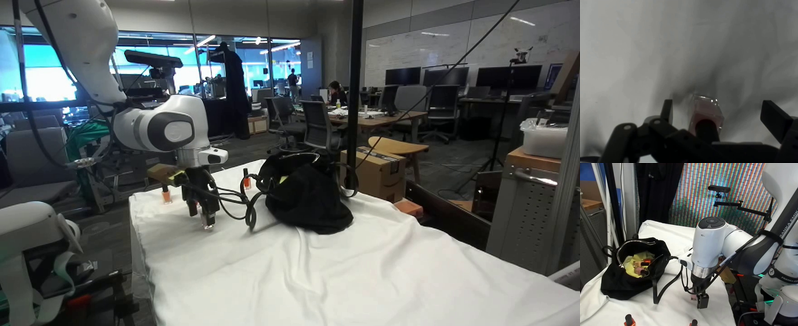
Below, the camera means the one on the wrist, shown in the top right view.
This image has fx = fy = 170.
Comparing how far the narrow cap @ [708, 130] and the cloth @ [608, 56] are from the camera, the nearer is the narrow cap.
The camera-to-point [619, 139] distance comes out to 9.5cm.
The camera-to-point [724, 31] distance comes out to 16.2cm.
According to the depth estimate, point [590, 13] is 15.8cm from the camera.
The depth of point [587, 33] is 16.3cm.
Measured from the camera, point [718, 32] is 16.2cm away.
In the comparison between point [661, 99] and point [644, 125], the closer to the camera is point [644, 125].
